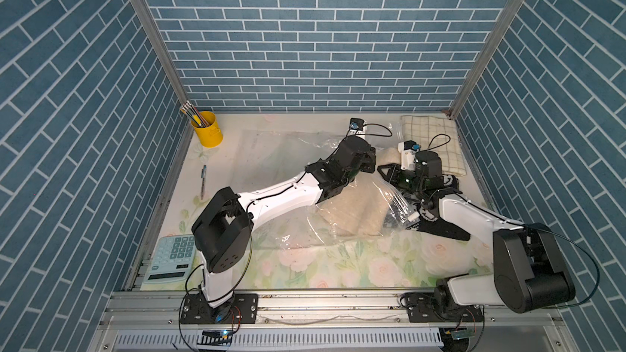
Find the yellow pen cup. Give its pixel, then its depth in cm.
(210, 135), 105.4 cm
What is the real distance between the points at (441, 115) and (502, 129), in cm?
30.2
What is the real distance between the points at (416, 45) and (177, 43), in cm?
87.7
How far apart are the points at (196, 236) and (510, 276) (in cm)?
53.5
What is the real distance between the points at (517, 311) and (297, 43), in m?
0.918
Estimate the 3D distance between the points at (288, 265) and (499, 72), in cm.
97.4
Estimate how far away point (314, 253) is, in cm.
84.7
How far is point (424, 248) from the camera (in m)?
0.861
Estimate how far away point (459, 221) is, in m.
0.592
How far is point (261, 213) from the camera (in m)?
0.487
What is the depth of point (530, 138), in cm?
83.5
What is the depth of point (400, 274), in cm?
81.5
